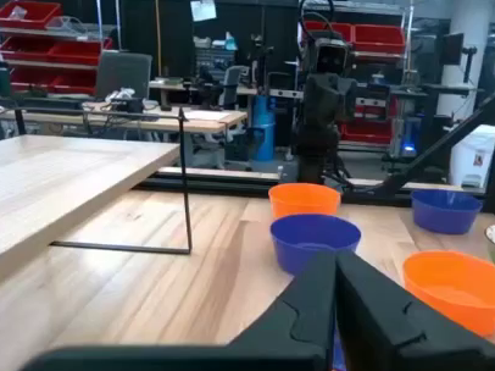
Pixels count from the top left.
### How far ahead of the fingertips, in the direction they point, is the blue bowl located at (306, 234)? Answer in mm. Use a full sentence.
Measured along the approach axis, the fingertips are short of the blue bowl located at (306, 234) by 410 mm.

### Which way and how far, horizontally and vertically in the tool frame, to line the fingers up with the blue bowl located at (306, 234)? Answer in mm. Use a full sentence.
It's 3 mm to the left and 177 mm down in the gripper's frame.

